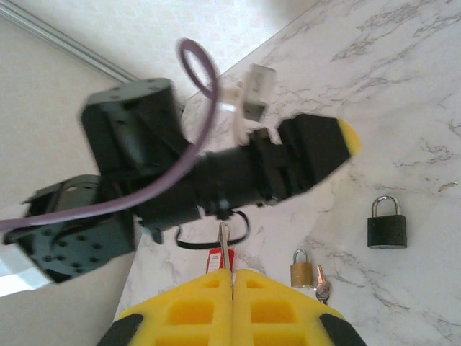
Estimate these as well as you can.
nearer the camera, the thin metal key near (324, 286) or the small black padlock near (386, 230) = small black padlock
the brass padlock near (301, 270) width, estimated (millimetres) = 24
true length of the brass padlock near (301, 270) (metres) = 0.04
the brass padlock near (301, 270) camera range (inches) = 12
